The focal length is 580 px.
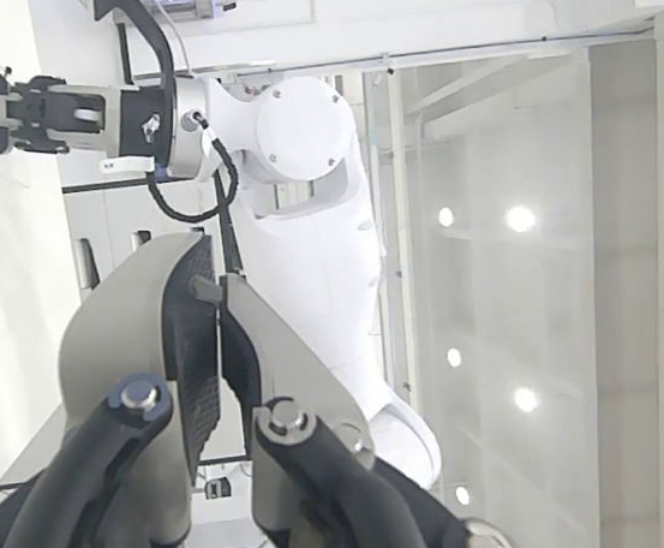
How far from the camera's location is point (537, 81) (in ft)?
11.62

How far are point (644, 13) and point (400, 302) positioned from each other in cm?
316.0

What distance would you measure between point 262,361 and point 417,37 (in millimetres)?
3248

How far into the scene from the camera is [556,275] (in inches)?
143.20

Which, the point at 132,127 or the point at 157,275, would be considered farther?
the point at 132,127

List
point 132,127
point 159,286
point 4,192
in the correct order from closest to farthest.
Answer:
point 159,286, point 132,127, point 4,192

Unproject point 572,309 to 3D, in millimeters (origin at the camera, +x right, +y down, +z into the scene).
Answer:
(1335, 199, 3549)

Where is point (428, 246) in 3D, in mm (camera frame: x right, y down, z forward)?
(778, -224, 4988)

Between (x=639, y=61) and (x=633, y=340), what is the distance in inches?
54.39

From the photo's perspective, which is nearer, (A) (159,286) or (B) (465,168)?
(A) (159,286)

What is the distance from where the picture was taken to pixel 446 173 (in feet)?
15.24

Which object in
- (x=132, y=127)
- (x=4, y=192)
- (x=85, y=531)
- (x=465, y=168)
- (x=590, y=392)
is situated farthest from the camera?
(x=465, y=168)

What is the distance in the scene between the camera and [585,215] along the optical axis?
3.35m

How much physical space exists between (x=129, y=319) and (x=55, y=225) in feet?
2.10

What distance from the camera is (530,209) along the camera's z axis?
12.351ft

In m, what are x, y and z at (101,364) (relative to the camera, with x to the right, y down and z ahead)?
(-0.040, 0.016, 0.095)

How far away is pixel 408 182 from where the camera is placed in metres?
4.99

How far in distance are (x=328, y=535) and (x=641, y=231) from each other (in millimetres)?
3413

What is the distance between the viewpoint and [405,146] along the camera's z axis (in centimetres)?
494.4

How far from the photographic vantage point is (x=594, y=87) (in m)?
3.23

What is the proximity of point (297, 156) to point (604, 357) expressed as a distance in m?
3.39

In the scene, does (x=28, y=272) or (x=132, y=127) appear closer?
(x=132, y=127)

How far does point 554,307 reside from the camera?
3.69 meters
